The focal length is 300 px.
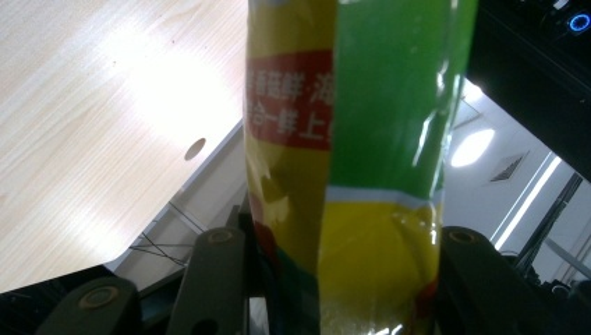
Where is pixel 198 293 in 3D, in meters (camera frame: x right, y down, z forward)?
(-0.019, 0.024, 0.058)

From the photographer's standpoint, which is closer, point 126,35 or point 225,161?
point 126,35

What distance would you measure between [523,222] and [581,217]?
0.422 metres

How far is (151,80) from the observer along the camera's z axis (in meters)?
0.304

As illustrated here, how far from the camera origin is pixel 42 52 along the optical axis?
19.5 centimetres

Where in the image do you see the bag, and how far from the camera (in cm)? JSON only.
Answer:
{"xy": [356, 140], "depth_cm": 5.4}

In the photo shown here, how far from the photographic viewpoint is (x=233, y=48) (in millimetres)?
394

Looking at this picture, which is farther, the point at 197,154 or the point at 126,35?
the point at 197,154

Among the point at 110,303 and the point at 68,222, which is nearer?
the point at 110,303

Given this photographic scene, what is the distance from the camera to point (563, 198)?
7.720ft

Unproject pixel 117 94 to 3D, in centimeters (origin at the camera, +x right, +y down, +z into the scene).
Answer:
(-16.4, -6.7, 27.8)

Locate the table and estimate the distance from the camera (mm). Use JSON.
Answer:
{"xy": [105, 140], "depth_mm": 313}

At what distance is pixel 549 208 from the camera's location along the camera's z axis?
7.710ft

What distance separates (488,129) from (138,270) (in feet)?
9.724

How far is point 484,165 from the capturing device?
2683 millimetres

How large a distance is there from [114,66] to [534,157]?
3.103 metres

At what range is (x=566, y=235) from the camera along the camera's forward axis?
90.39 inches

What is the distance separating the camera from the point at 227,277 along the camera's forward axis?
0.206ft

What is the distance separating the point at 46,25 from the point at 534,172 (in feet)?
10.240
